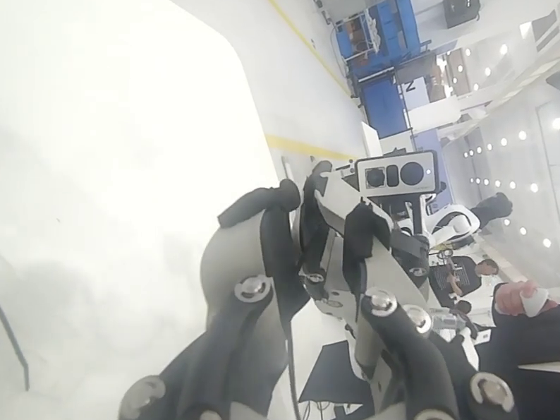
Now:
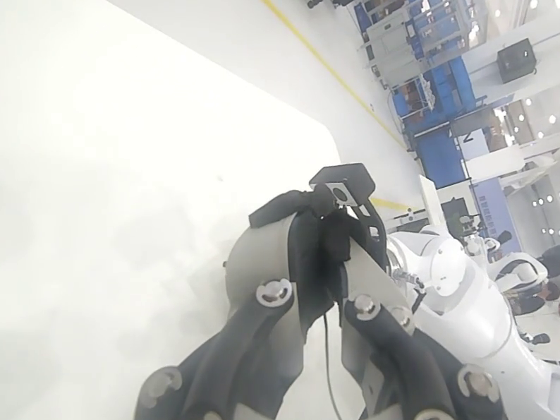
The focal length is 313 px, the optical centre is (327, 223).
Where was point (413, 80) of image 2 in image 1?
[358, 16]
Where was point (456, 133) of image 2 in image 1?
[400, 80]
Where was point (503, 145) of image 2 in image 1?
[443, 96]
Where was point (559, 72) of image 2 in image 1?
[499, 20]
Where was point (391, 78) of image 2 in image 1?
[335, 11]
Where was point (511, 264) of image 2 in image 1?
[448, 216]
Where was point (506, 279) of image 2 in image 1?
[443, 231]
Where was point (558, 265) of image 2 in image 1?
[489, 216]
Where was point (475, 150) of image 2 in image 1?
[417, 100]
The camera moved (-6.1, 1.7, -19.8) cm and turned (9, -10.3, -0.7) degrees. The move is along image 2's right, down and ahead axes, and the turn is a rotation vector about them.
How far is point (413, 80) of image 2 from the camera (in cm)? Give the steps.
Match in image 1: (358, 16)
Lens distortion: small
With the camera's turn undone = (358, 16) rotated by (-9, 10.3, 0.7) degrees = (413, 76)
Shift in y = 76 - 80 = -4 px, too small to triangulate
Estimated depth ≈ 619.0 cm
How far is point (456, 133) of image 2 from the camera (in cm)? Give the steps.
Match in image 1: (400, 80)
Lens distortion: small
With the camera's turn undone = (400, 80) rotated by (-9, 10.3, 0.7) degrees = (458, 131)
Shift in x = 458 - 456 = 2 px, too small to triangulate
Estimated depth ≈ 657.1 cm
